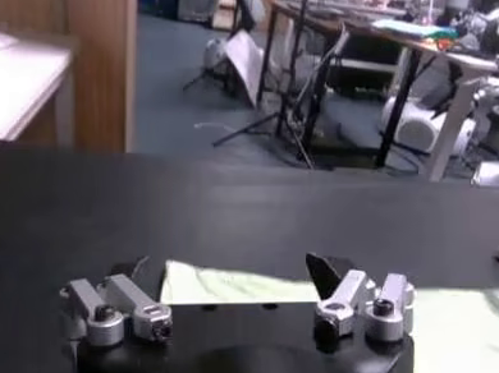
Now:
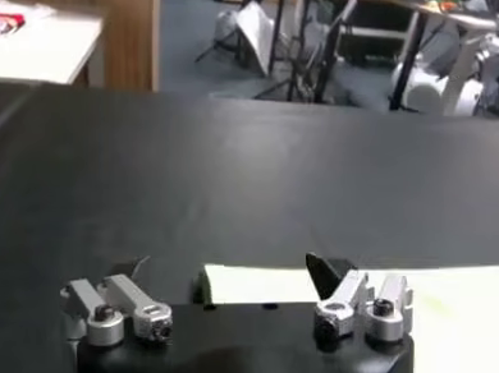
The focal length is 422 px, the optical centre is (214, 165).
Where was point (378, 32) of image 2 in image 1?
[367, 64]
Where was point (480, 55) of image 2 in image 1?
[476, 94]
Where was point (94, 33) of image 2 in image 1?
[56, 69]
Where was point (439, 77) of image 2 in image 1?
[434, 114]
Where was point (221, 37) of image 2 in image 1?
[210, 66]
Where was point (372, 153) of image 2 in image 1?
[392, 248]
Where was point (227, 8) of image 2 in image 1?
[216, 36]
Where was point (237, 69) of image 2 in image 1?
[225, 99]
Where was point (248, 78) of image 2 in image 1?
[237, 109]
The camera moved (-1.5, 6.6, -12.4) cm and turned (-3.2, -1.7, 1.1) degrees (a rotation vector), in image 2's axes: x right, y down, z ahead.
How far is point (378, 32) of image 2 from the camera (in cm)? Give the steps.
Match in image 1: (367, 64)
Lens distortion: small
Without the rotation = (367, 64) rotated by (3.2, 1.7, -1.1) degrees = (382, 34)
Shift in x = 382 - 378 = 4 px, too small to triangulate
Depth by eye: about 374.6 cm
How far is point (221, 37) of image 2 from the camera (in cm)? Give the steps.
Match in image 1: (210, 66)
Lens distortion: small
Without the rotation = (210, 66) rotated by (3.2, 1.7, -1.1) degrees = (220, 41)
Shift in y = 41 - 37 = 4 px, too small to triangulate
Depth by eye: about 379.6 cm
